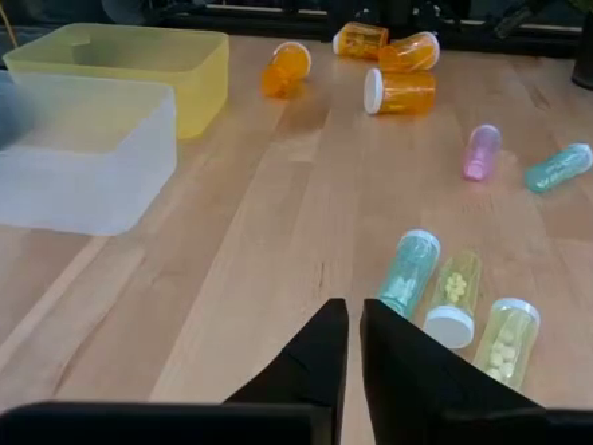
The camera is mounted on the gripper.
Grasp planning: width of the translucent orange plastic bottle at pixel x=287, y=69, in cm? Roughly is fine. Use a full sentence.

The width of the translucent orange plastic bottle at pixel x=287, y=69 is 4 cm.

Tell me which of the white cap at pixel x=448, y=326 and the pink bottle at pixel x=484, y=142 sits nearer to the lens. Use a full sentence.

In this photo, of the white cap at pixel x=448, y=326 and the pink bottle at pixel x=484, y=142, the one closer to the camera is the white cap.

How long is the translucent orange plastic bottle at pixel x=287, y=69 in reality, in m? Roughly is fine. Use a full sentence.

Lengthwise, the translucent orange plastic bottle at pixel x=287, y=69 comes in at around 0.07 m.

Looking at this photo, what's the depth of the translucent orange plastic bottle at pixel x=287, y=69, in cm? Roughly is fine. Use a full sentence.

Relative to the camera, the translucent orange plastic bottle at pixel x=287, y=69 sits at a depth of 52 cm.

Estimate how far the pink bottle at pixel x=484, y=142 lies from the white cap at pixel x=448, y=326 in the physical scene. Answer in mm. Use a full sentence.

Measured in 3D, the distance from the white cap at pixel x=448, y=326 to the pink bottle at pixel x=484, y=142 is 221 mm.

